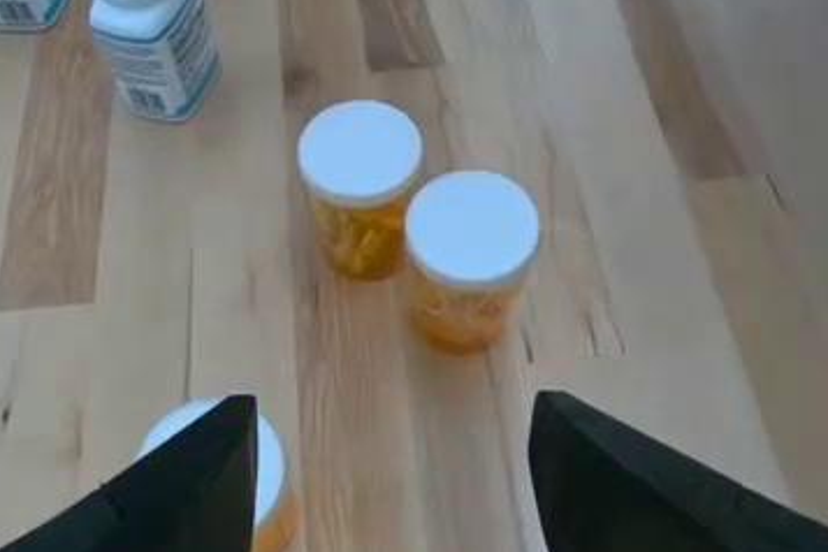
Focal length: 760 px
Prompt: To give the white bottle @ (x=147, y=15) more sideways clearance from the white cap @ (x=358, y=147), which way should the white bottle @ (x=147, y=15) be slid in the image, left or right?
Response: Left.

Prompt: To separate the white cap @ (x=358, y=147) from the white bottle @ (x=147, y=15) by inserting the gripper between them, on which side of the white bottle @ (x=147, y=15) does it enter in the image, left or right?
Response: Right.

